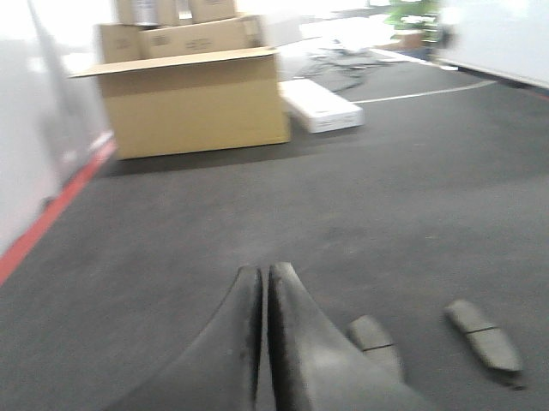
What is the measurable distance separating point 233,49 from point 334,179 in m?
0.434

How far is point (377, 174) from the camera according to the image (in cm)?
87.1

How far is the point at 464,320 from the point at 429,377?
0.082 metres

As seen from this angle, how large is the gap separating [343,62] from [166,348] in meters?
2.009

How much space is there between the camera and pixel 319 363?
7.3cm

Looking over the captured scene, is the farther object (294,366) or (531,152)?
(531,152)

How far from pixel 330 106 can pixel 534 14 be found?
69.7 cm

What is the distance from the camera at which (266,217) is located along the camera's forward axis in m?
0.748

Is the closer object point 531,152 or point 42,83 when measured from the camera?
point 531,152

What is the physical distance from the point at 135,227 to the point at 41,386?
346 mm

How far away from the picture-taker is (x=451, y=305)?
48.3 centimetres

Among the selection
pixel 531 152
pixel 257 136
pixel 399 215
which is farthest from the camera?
pixel 257 136

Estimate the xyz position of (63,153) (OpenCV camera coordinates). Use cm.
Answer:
(-51.7, -8.8, 109.5)

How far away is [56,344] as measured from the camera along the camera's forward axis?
20.30 inches

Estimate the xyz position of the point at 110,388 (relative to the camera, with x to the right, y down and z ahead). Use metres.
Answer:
(-0.162, 0.210, 0.446)

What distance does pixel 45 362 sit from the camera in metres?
0.490

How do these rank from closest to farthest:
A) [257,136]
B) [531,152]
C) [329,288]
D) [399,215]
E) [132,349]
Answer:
[132,349]
[329,288]
[399,215]
[531,152]
[257,136]

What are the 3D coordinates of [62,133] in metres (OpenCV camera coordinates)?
(-0.525, -0.141, 1.102)

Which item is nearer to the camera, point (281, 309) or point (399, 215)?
point (281, 309)

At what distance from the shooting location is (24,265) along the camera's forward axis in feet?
2.284

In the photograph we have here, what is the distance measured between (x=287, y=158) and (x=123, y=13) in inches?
21.16

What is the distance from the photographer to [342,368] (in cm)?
7.1

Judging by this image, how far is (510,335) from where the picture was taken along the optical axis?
44.9 centimetres
